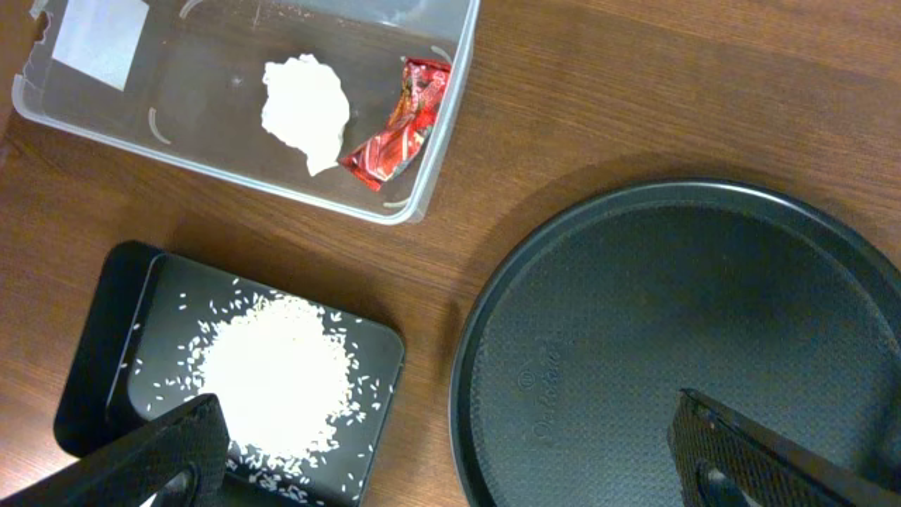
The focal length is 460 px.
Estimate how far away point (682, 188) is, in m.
0.362
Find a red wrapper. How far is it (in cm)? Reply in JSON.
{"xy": [383, 155], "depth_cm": 37.5}
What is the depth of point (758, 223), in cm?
36.3
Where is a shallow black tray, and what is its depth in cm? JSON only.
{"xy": [690, 283], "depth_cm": 36.7}
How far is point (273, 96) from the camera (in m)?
0.390
